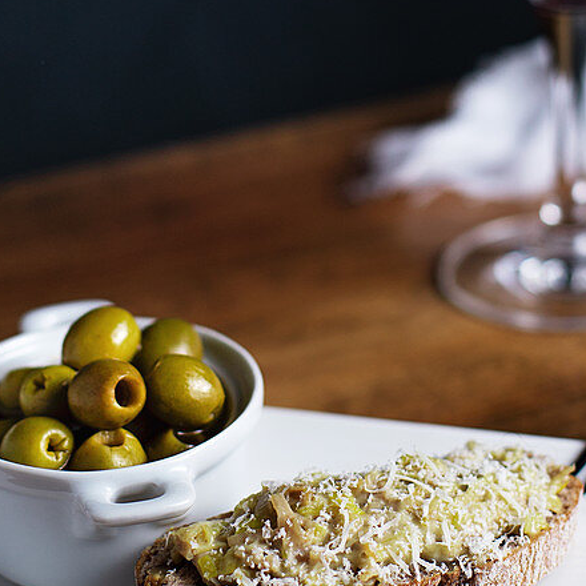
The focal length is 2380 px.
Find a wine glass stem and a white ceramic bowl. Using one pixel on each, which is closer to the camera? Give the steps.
Wine glass stem: pixel (569, 117), depth ≈ 78.8 cm
White ceramic bowl: pixel (89, 504), depth ≈ 56.3 cm
Comparison: 56.3 < 78.8
Answer: white ceramic bowl
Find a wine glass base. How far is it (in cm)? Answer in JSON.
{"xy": [561, 275], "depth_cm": 76.9}
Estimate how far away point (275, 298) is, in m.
0.771
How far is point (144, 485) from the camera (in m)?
0.570
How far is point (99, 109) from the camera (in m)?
0.945
